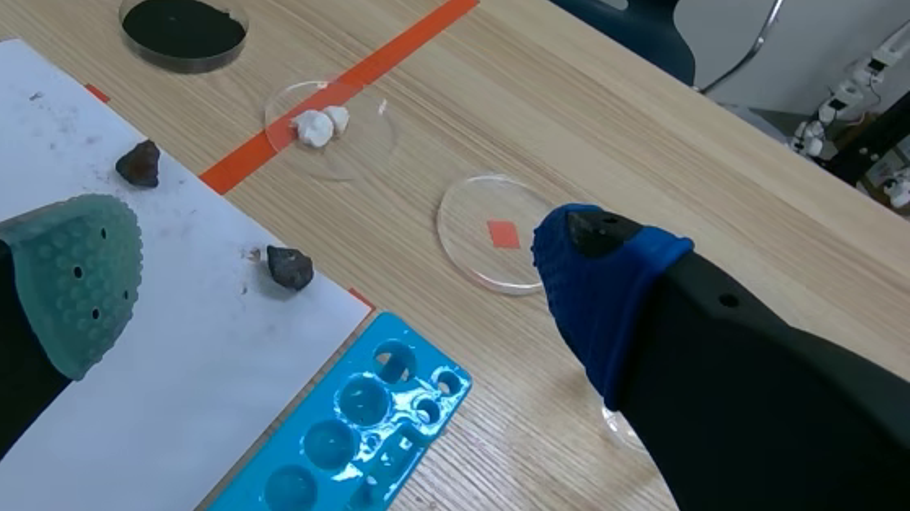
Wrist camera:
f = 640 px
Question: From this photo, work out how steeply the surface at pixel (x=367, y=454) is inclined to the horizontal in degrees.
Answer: 10°

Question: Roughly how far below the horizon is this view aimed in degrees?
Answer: 52°

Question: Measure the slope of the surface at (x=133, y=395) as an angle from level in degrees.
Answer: 1°

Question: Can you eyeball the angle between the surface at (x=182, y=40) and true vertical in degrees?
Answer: 88°

